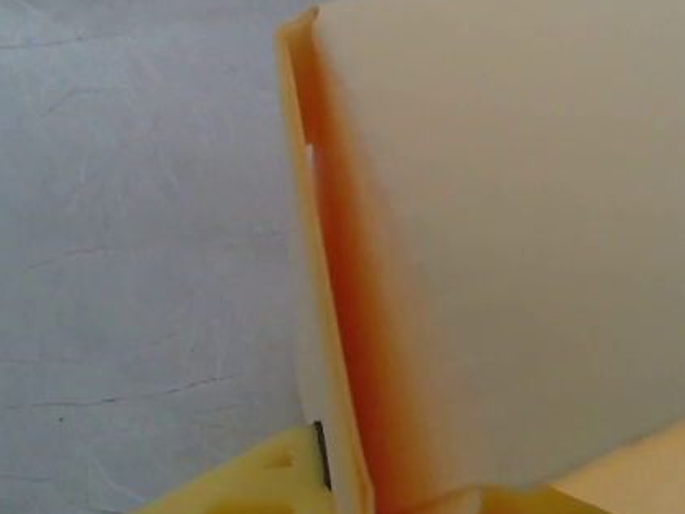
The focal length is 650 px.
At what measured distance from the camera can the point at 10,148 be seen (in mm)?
153

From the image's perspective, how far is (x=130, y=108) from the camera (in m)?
0.16

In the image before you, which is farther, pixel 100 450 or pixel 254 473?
pixel 100 450

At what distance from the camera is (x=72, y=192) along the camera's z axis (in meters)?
0.15

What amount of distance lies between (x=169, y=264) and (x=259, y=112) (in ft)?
0.15

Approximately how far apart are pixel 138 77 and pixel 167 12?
0.83 inches

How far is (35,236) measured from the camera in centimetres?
14.9

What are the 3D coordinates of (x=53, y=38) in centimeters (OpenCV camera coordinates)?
(-7.4, -5.6, 16.2)

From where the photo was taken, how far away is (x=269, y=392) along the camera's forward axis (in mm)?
148

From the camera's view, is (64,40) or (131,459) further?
(64,40)

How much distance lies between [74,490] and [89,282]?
44mm

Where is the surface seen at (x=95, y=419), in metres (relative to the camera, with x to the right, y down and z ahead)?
(-0.053, 0.035, 0.142)

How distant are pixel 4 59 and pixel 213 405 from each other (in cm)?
10.0

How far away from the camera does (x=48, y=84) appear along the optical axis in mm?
159

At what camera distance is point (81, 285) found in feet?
0.48

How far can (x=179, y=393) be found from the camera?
0.476 feet

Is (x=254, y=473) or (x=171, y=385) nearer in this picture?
(x=254, y=473)
